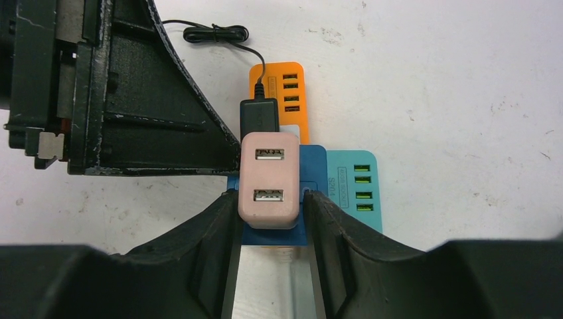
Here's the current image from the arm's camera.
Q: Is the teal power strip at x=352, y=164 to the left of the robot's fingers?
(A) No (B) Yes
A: A
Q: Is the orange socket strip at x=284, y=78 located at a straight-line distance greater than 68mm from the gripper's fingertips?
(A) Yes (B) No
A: A
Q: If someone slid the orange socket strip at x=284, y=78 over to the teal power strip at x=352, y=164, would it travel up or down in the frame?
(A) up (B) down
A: B
